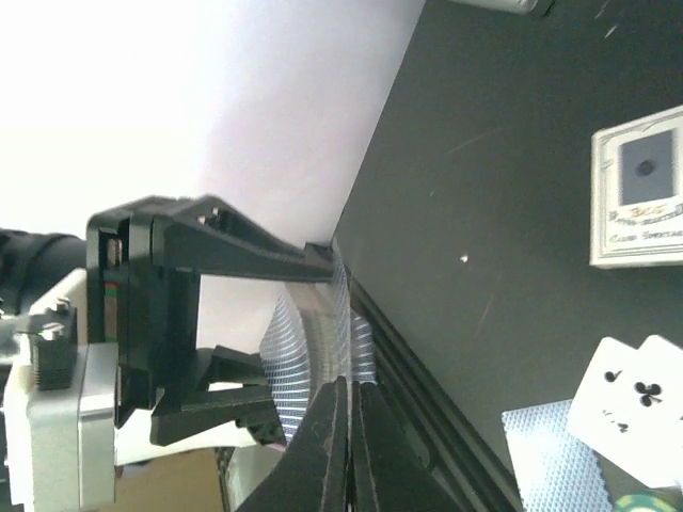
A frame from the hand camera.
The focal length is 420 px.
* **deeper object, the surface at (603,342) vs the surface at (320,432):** the surface at (603,342)
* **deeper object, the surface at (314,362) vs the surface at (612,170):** the surface at (612,170)
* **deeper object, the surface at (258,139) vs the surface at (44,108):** the surface at (258,139)
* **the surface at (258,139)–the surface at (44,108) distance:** 254 mm
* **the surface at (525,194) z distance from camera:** 336 mm
